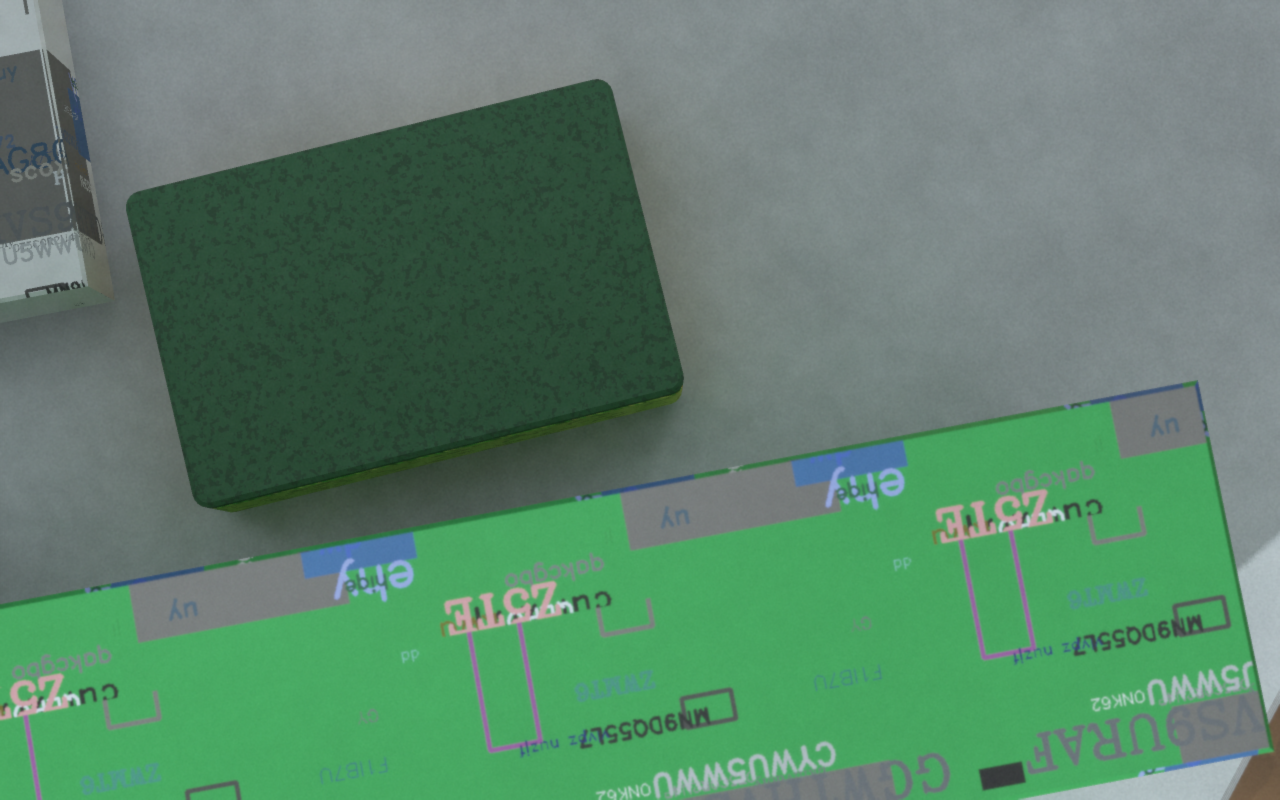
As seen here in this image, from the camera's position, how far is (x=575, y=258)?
50.1 cm

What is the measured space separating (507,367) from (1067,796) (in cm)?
15.2

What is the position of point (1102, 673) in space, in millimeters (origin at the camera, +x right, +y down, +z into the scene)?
(69, 41, 363)

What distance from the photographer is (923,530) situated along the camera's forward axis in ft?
1.20

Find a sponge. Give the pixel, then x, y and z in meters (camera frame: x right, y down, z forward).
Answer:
[405,297], at (-0.048, -0.021, 0.501)

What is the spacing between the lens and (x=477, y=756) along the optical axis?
0.36 m

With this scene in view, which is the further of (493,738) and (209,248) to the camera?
(209,248)

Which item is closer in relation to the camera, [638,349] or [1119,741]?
[1119,741]

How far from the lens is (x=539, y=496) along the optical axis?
20.81 inches

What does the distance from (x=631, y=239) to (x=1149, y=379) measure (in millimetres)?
119

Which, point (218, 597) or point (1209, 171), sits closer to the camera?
point (218, 597)

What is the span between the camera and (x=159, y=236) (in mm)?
502

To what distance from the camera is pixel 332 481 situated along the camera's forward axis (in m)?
0.51

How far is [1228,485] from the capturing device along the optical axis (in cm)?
52.8

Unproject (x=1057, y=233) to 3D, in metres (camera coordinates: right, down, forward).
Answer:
(0.091, -0.036, 0.533)

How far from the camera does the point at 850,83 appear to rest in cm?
53.6

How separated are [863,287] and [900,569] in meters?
0.17

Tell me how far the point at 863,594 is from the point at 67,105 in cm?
23.9
